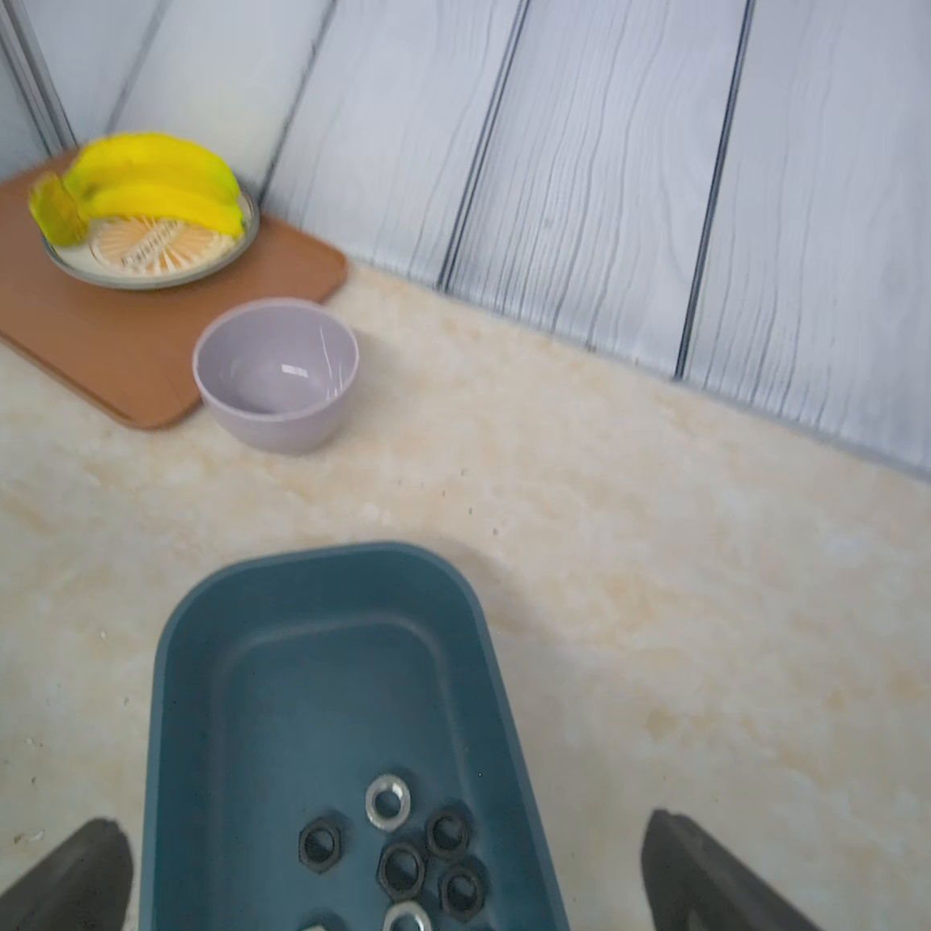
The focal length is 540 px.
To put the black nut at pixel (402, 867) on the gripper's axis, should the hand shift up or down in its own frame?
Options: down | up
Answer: down
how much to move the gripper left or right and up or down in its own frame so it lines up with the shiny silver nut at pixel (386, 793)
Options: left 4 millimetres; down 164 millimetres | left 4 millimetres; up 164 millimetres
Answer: left 4 millimetres; down 164 millimetres
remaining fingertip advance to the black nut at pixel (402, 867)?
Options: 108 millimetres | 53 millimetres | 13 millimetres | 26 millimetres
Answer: 108 millimetres
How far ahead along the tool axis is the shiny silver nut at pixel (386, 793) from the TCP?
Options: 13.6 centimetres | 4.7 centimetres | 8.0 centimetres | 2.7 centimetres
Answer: 13.6 centimetres
